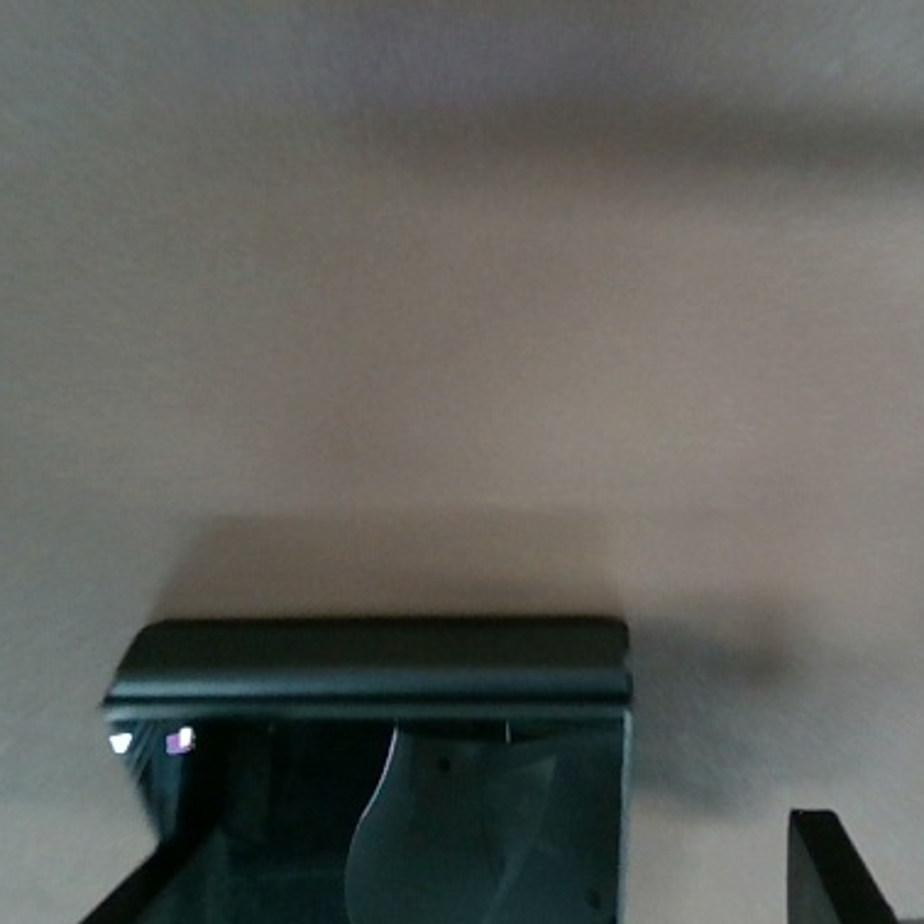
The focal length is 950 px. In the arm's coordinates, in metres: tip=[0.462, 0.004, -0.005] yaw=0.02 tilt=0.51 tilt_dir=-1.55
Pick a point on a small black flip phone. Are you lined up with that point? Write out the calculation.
Small black flip phone: at (382, 817)
Going straight down, the gripper lands at: (512, 830)
Gap right in the picture ≈ -0.018 m
Gap up in the picture ≈ 0.021 m
Picture right, in the arm's axes = (cos(yaw), sin(yaw)) = (cos(0.02), sin(0.02)) = (1.000, 0.020)
Picture up, in the arm's axes = (-sin(yaw), cos(yaw)) = (-0.020, 1.000)
Move = gap right × picture right + gap up × picture up = -0.018 × (1.000, 0.020) + 0.021 × (-0.020, 1.000) = (-0.018, 0.021) m
New position = tip + move = (0.462, 0.004) + (-0.018, 0.021) = (0.444, 0.025) m
Length of the move = √((-0.018)² + 0.021²) = 0.028 m
Lined up (within 0.02 m)? 0.028 ≥ 0.02, so no
